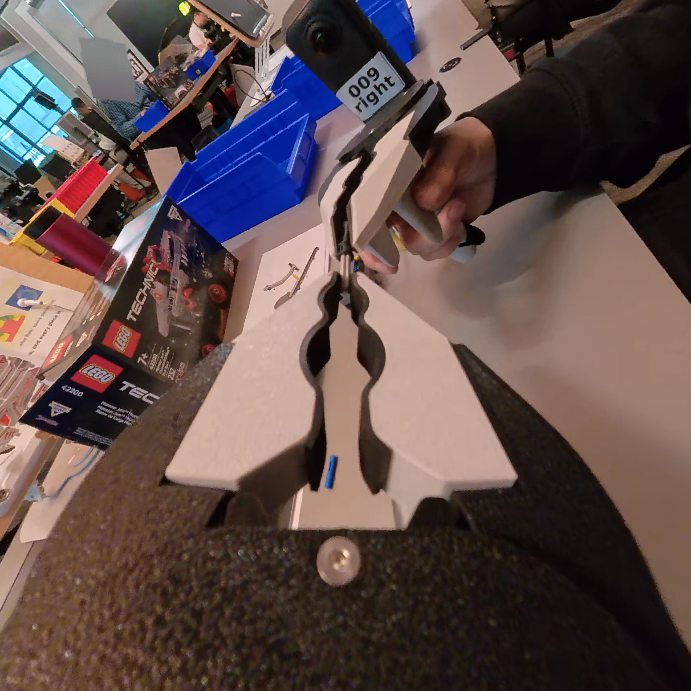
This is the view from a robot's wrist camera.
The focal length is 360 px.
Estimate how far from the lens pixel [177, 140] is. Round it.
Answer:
309 cm.
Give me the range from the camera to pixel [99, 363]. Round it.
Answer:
33 cm.
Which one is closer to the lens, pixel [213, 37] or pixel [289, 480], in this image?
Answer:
Pixel [289, 480].
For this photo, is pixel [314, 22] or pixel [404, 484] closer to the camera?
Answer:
Pixel [404, 484].
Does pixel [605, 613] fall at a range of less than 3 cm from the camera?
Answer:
No.
